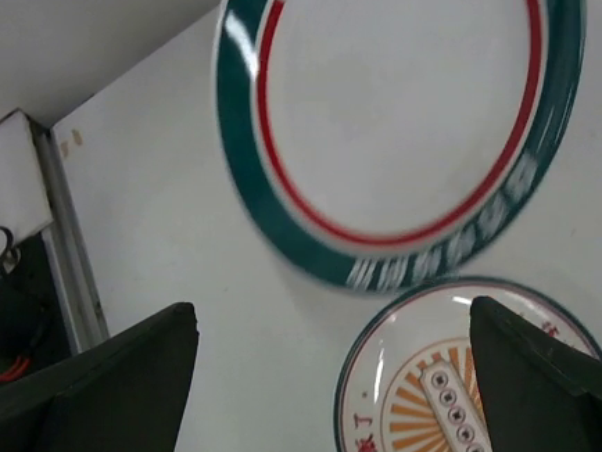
What's the straight distance from the sunburst plate at <461, 437> over to the point at <415, 333>? Give it in millimeters. Just the number.
Answer:
74
Give me the depth of the sunburst plate at <461, 437>. Give it in millimeters. Just the number.
Answer:
335
how about the point at <71, 129>, is it farther than 300 mm from the camera
Answer:
Yep
Given 160 mm, is the point at <107, 381> nearer the camera than that?
Answer:
Yep
Estimate the distance between the camera and the point at <246, 376>. Give it in millimeters. Just the number.
Answer:
423
From the point at <246, 376>, how far is the point at <590, 228>? Give it in millimeters. Just the number.
Answer:
273
